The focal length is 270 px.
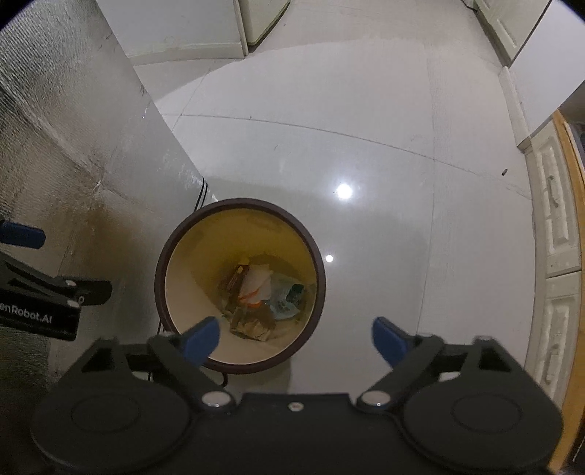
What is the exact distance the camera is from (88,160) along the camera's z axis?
0.257m

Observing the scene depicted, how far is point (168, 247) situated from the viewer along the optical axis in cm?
37.8

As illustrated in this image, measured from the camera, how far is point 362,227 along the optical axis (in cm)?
65.2

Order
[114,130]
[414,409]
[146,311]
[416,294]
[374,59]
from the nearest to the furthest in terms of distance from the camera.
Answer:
[414,409] → [114,130] → [146,311] → [416,294] → [374,59]

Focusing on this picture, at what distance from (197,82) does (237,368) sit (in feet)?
3.033

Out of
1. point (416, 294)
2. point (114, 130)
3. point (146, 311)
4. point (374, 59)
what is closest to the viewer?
point (114, 130)

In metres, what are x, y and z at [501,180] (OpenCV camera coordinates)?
(0.655, -0.239, 0.677)

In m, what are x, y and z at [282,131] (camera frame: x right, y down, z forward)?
(-0.049, -0.349, 0.718)

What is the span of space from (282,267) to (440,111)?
0.737 meters

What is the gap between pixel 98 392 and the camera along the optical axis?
0.048 metres

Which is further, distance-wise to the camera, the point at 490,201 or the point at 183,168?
the point at 490,201

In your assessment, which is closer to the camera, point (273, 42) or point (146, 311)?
point (146, 311)

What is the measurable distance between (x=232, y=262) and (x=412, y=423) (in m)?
0.563

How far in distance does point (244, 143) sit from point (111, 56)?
0.501 meters

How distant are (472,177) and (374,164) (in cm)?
32.1

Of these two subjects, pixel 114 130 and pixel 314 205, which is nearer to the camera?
pixel 114 130

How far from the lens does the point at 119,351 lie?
7.1 centimetres

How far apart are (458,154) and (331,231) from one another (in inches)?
19.16

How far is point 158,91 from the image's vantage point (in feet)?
2.569

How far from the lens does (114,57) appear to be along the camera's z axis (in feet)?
0.758

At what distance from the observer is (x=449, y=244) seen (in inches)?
25.13

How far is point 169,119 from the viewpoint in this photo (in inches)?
29.41

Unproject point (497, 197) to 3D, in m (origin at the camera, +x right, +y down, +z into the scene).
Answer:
(0.610, -0.173, 0.665)
